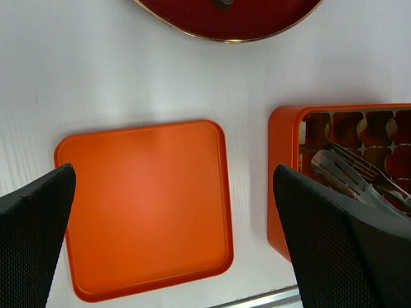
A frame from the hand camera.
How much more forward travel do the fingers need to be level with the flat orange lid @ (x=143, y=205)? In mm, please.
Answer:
88
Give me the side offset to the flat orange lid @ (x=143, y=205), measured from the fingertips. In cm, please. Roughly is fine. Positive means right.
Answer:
-4
